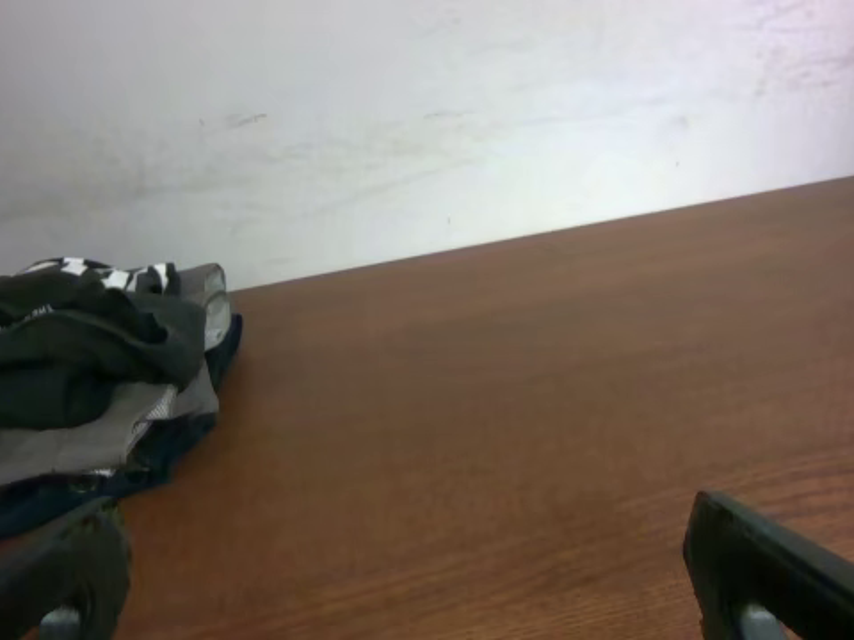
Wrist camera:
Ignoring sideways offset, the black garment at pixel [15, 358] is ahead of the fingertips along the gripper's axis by 21.1 cm.
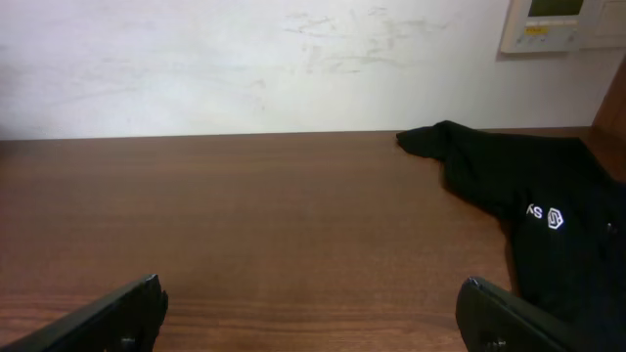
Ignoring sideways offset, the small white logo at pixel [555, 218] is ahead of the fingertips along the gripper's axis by 22.0 cm.
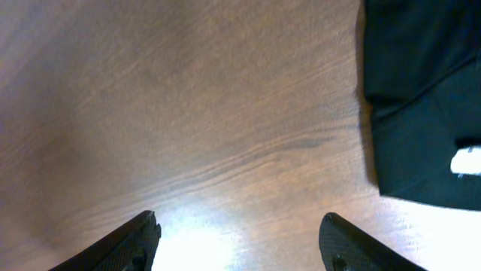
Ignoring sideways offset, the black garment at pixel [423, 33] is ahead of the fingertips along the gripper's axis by 14.2 cm.
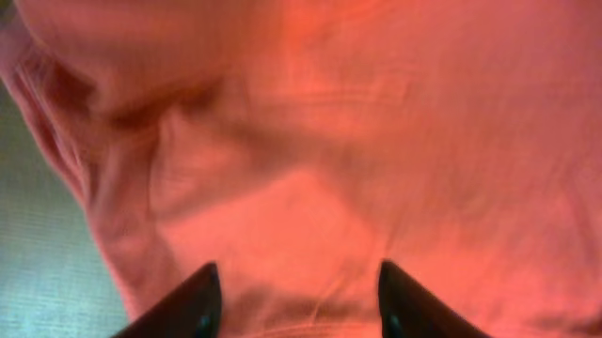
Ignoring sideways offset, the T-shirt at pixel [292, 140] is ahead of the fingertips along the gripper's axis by 7.4 cm.
